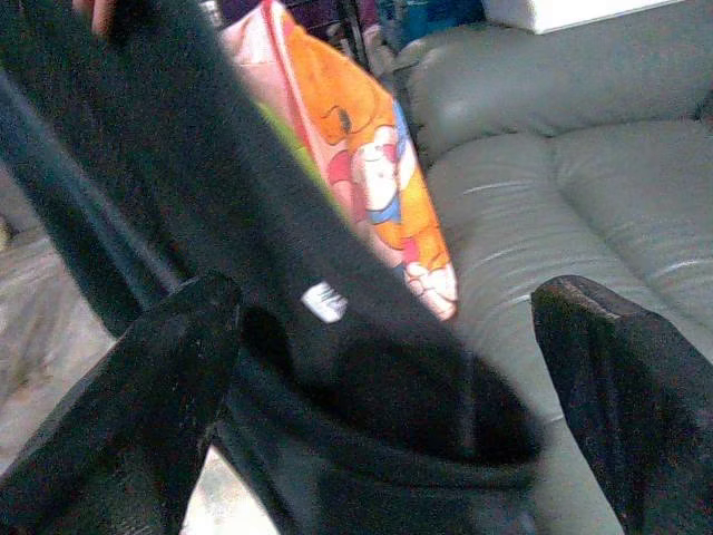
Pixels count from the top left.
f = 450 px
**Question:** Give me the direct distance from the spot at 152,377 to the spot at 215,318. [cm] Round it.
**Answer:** 2

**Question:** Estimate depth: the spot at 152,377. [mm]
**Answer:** 65

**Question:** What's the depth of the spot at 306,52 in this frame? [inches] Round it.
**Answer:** 21

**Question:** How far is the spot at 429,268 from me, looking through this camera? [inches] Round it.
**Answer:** 24

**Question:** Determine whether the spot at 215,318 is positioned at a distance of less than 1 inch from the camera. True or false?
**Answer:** false

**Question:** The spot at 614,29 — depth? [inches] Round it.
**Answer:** 31

